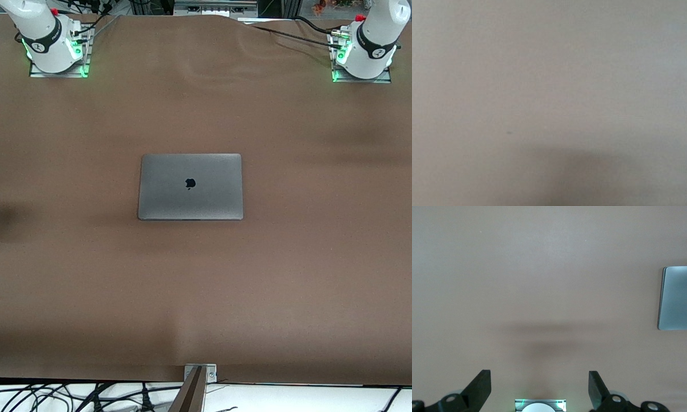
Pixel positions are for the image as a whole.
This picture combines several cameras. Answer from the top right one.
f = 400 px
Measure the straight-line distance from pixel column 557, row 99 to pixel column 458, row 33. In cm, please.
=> 13.0 cm
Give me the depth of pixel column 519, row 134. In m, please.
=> 0.457 m
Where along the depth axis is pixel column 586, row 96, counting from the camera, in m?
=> 0.465 m
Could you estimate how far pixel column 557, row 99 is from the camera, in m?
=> 0.459 m
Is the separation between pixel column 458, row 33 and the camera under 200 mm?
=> no
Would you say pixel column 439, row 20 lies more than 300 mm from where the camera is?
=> yes
